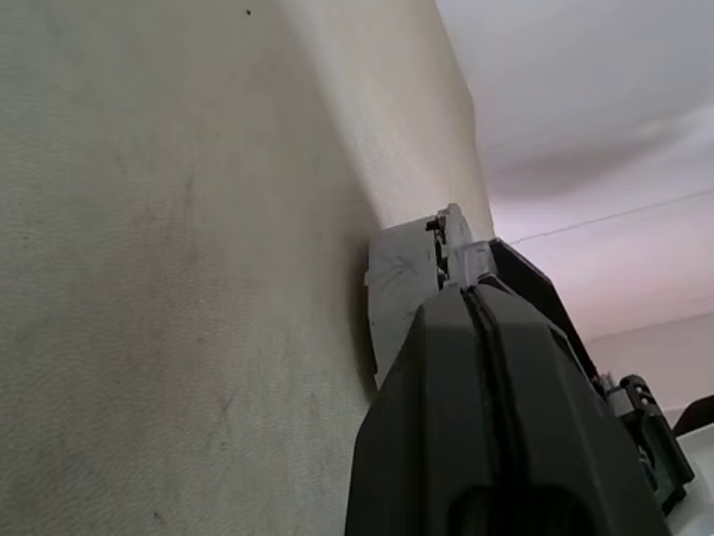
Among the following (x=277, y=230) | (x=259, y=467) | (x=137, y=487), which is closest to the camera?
(x=137, y=487)

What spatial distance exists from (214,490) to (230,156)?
77 millimetres

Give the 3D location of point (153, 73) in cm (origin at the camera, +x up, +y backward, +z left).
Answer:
(4.1, -12.5, 4.2)

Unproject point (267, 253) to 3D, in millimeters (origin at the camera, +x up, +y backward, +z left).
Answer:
(4, -149, 22)

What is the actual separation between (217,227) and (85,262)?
1.51 inches

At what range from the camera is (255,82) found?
0.170m

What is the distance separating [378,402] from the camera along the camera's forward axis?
71 mm

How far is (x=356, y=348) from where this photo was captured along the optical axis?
0.612 feet

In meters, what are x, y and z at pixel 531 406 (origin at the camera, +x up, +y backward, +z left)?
(-0.015, -0.063, -0.019)

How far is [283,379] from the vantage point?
0.139 metres

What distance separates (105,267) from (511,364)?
6.8cm

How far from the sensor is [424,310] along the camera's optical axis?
0.269 ft

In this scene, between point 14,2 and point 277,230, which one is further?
point 277,230

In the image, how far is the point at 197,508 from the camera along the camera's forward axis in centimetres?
10.3

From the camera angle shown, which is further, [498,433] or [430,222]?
[430,222]

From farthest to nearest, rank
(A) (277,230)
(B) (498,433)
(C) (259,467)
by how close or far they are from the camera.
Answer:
(A) (277,230), (C) (259,467), (B) (498,433)

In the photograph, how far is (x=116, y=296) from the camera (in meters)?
0.100

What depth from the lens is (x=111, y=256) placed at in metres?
0.101

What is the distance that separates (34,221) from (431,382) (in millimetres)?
64

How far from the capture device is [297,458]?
5.34 inches

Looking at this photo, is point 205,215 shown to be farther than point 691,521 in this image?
No

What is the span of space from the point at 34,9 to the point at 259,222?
6.6 centimetres

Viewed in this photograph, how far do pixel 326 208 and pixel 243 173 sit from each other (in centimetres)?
4.8
